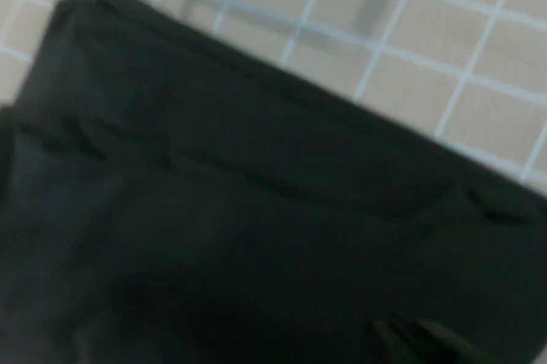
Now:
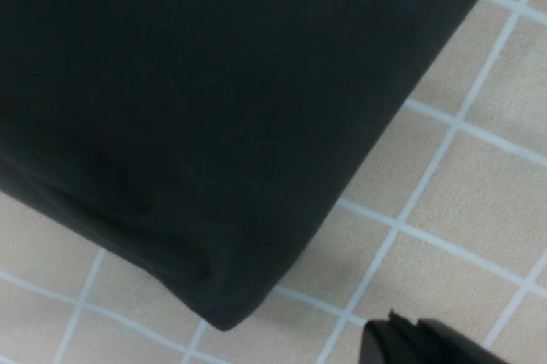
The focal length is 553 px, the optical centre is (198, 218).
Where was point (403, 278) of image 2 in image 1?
out of view
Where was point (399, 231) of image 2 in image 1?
out of view
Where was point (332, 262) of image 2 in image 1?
out of view
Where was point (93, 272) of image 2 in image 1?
out of view
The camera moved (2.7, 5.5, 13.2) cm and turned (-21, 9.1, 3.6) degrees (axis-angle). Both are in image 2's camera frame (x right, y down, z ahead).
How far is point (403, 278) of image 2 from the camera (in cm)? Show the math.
In image 1: out of view, so can't triangulate
Estimated depth ≈ 20.2 cm
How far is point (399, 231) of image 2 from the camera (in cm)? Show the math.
In image 1: out of view, so can't triangulate
Estimated depth ≈ 19.7 cm
